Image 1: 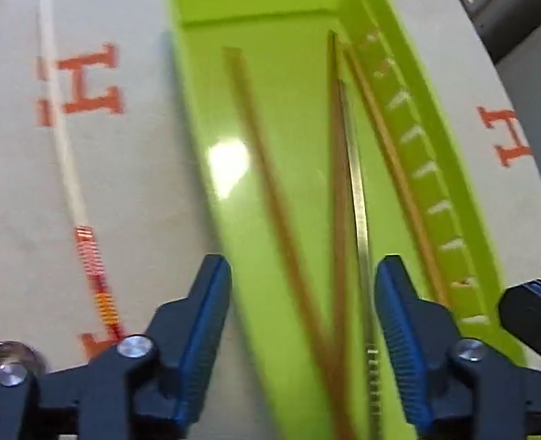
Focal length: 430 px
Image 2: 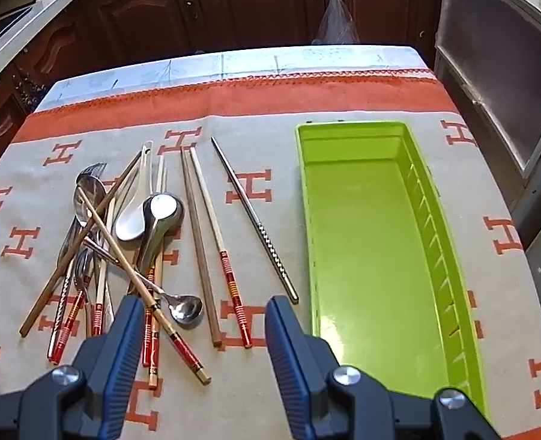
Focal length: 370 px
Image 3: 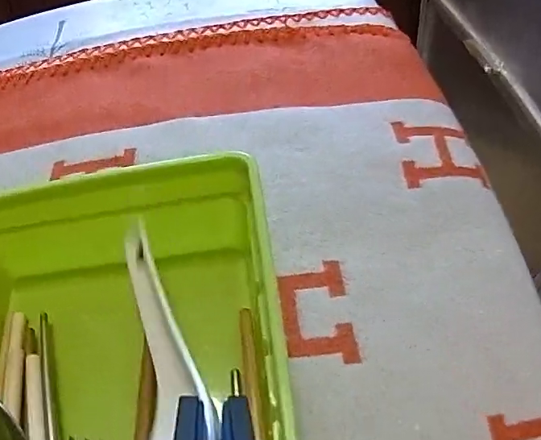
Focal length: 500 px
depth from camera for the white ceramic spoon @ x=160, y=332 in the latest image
About 14 cm

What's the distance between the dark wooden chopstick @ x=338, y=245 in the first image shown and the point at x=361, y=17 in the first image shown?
About 13 cm

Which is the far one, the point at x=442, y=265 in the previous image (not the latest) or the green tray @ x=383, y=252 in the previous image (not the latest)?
The green tray @ x=383, y=252 in the previous image (not the latest)

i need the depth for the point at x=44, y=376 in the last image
About 16 cm

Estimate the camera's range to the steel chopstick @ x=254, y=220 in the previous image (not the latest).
About 34 cm

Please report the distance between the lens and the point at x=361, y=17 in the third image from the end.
About 22 cm

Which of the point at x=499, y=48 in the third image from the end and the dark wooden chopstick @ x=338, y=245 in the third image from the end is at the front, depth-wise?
The dark wooden chopstick @ x=338, y=245 in the third image from the end

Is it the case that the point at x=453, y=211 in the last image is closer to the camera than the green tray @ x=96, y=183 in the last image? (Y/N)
N

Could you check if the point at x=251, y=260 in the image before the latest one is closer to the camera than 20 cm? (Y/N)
N

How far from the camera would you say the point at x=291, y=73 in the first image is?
About 23 cm

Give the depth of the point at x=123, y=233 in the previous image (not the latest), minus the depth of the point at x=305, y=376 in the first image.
14 cm

